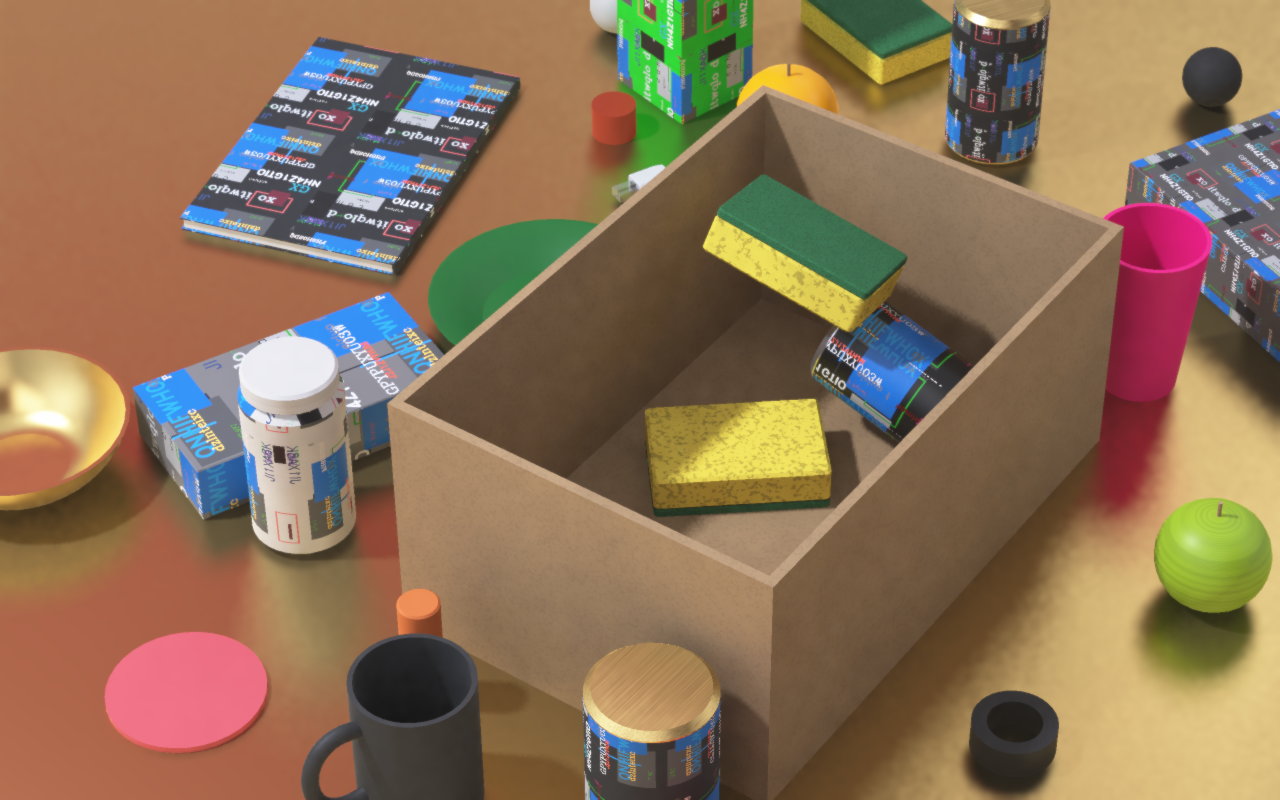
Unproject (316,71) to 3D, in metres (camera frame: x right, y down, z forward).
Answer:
(-0.236, -0.240, 2.310)

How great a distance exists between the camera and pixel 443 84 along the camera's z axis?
2.297 metres

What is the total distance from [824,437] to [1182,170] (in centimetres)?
35.6

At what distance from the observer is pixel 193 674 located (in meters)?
1.852

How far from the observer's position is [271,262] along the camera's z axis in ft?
7.071

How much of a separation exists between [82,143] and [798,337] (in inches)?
21.70

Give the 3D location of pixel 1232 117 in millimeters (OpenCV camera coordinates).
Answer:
(426, -203, 2275)

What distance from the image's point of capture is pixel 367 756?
1726 millimetres

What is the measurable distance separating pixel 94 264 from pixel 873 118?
0.564 metres

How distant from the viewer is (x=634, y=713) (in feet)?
5.507

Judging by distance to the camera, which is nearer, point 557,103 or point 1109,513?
point 1109,513

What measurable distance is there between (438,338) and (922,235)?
0.332 m

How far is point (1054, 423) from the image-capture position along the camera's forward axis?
6.327 ft

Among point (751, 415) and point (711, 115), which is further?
point (711, 115)

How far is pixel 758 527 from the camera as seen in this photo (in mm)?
1946

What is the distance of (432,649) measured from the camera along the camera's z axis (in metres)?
1.753

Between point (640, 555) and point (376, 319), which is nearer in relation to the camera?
point (640, 555)
